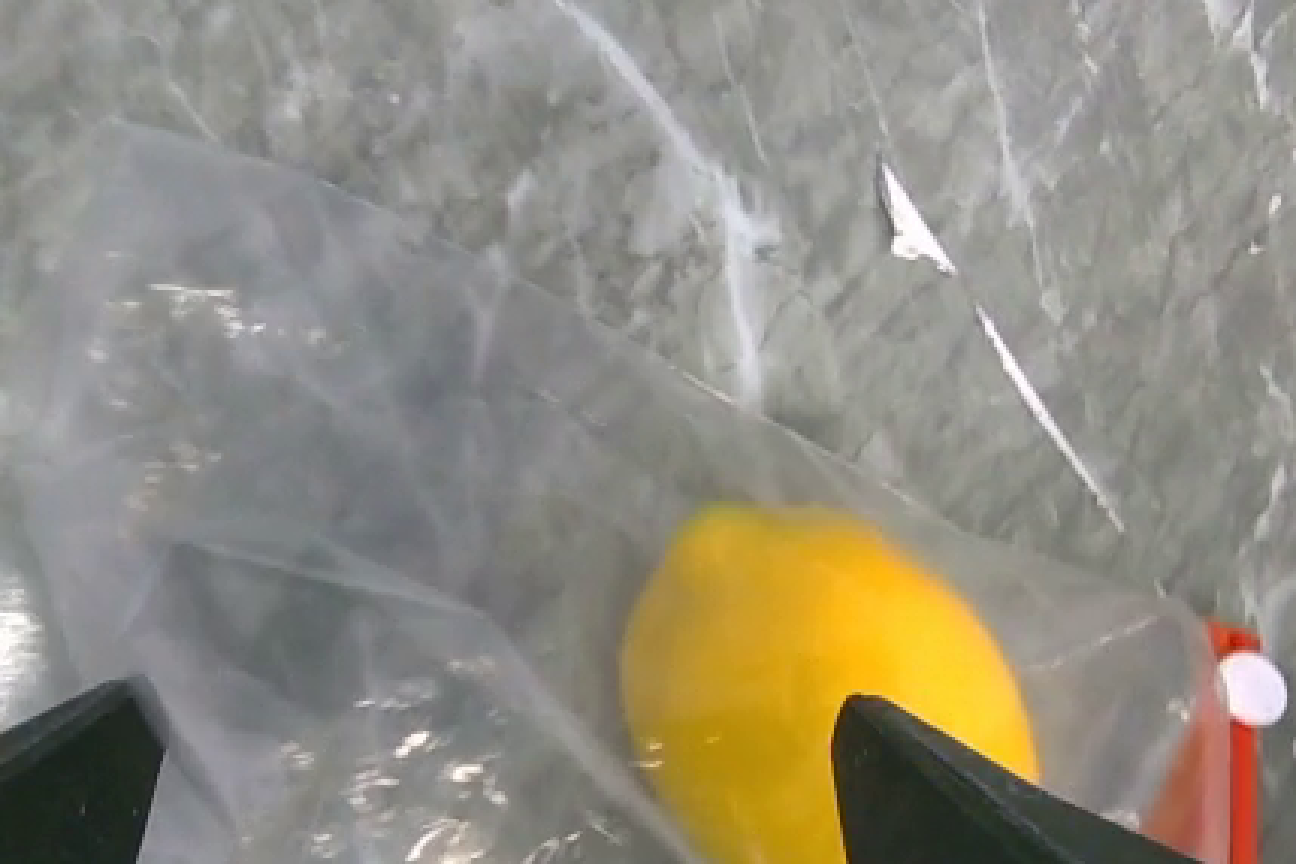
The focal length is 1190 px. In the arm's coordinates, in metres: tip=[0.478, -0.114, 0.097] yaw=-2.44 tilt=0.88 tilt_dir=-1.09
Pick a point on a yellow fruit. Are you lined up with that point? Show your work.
Yellow fruit: pixel (774, 614)
Going straight down, the gripper lands at: (407, 652)
Error right in the image ≈ 0.057 m
Error up in the image ≈ 0.010 m
Image right, in the arm's axes = (cos(yaw), sin(yaw)) = (cos(-2.44), sin(-2.44)) = (-0.764, -0.645)
Image up, in the arm's axes = (-sin(yaw), cos(yaw)) = (0.645, -0.764)
Move = error right × image right + error up × image up = 0.057 × (-0.764, -0.645) + 0.010 × (0.645, -0.764) = (-0.037, -0.044) m
Target = tip + move = (0.478, -0.114) + (-0.037, -0.044) = (0.441, -0.158) m
Length of the move = √((-0.037)² + (-0.044)²) = 0.057 m
Lined up (within 0.02 m)? 0.057 ≥ 0.02, so no
